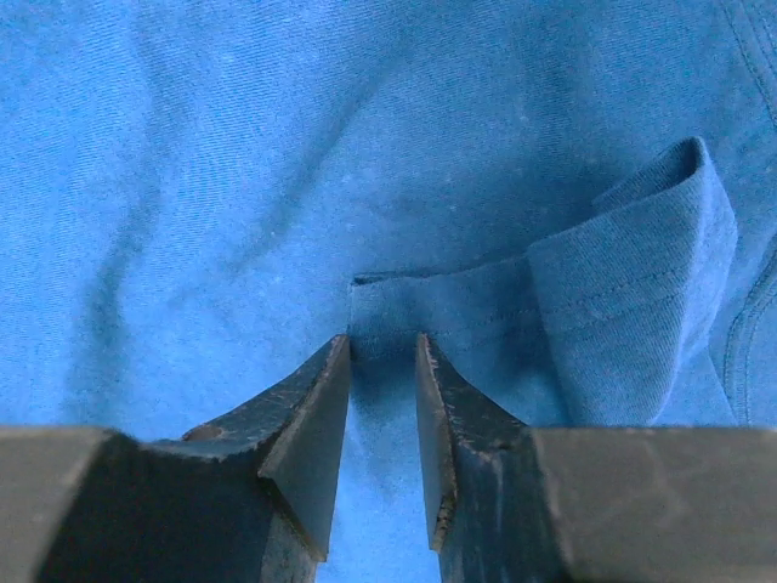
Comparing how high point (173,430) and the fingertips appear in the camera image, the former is lower.
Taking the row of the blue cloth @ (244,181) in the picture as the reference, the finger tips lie below it.
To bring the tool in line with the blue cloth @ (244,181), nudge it left.
